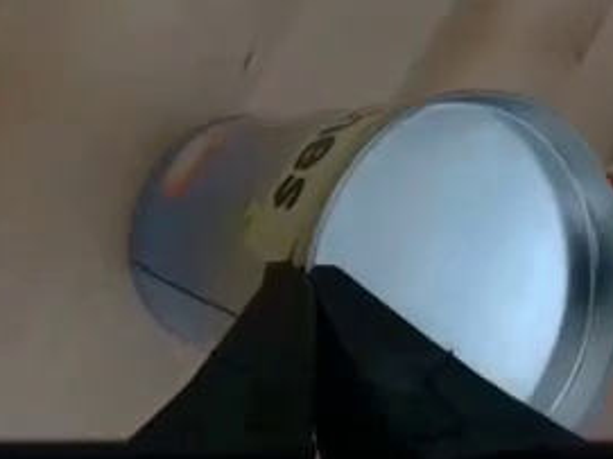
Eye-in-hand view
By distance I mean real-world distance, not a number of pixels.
- Euclidean the point at <10, 238>–the point at <568, 143>: 14.8 cm
- true distance the point at <494, 272> to the point at <528, 252>: 0.8 cm
- the point at <568, 143> depth value: 13.3 cm
